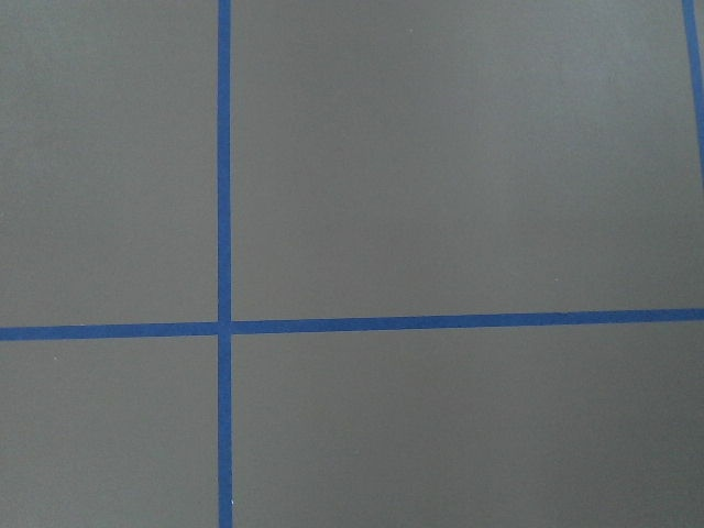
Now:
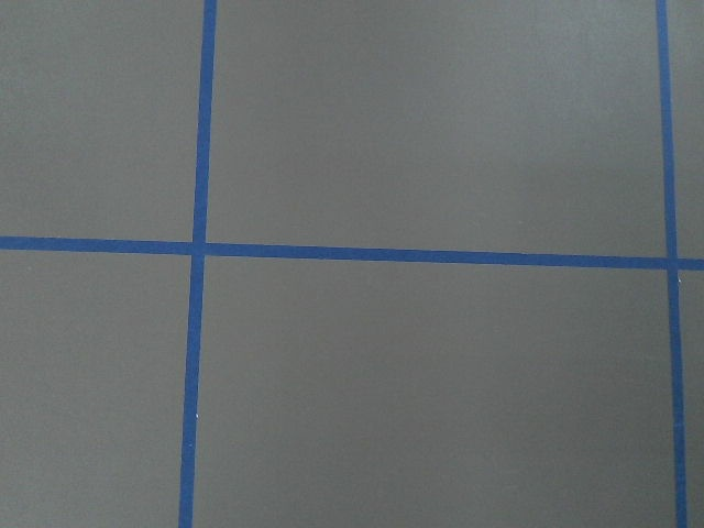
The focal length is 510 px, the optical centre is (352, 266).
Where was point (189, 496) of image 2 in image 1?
out of view
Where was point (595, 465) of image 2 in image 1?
[688, 497]
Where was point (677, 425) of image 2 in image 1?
out of view
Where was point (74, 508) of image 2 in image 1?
out of view
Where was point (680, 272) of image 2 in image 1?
out of view
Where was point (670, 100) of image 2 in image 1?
out of view
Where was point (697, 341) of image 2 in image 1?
out of view
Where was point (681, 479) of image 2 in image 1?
out of view
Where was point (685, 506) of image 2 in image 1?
out of view
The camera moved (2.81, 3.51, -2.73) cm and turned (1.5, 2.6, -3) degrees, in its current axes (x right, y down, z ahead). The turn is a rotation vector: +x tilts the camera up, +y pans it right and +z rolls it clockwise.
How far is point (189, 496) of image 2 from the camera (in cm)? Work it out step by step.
Same point in image 1: out of view, so can't triangulate
Depth ≈ 38.7 cm
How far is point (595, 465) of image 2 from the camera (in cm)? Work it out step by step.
Same point in image 1: (688, 497)
Lens distortion: small
With the camera's turn undone = (688, 497) rotated by (-1.5, -2.6, 3) degrees = (647, 523)
Shift in y = 523 − 465 = 58 px
Pixels from centre = 523 − 266 = 257 px
Depth = (focal length × move down − pixels from centre × move ahead) ÷ shift = (510 × 3.51 − 257 × (-2.73)) ÷ 58 = (1790.1 − (-701.61)) ÷ 58 = 2491.71 ÷ 58 = 43.0 cm
